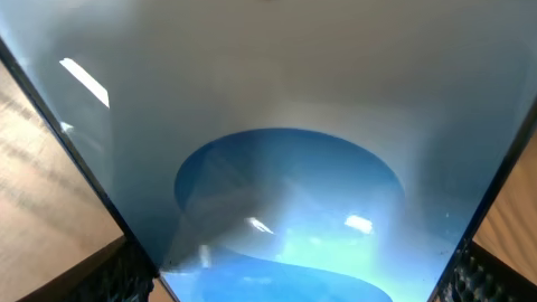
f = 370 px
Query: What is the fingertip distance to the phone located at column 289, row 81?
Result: That's about 5.5 centimeters.
